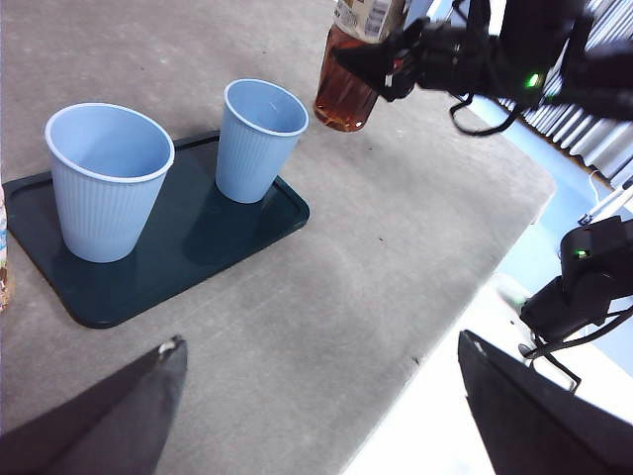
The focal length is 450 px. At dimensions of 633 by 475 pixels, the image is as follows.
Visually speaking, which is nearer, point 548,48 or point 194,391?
point 194,391

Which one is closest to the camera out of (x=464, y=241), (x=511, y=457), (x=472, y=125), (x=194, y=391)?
(x=511, y=457)

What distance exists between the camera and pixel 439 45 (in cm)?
42.9

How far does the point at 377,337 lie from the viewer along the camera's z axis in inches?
17.62

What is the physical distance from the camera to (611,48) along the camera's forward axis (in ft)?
1.200

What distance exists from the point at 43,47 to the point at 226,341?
415mm

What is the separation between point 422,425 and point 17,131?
46.6 centimetres

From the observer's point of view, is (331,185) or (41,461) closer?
(41,461)

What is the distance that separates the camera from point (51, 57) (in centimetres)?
51.3

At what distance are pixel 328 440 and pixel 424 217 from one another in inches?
13.86

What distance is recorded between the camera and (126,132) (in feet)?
1.158

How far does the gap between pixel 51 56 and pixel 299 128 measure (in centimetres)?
31.1

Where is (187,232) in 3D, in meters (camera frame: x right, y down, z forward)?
(-0.130, -0.006, 0.429)

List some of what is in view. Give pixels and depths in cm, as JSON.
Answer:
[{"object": "held bottle", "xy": [346, 93], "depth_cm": 59.3}]

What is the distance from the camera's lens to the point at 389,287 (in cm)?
50.2

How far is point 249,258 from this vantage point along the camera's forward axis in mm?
446

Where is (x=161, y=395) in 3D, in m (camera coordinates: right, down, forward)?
(-0.038, 0.037, 0.105)

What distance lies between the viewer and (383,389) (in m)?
0.410
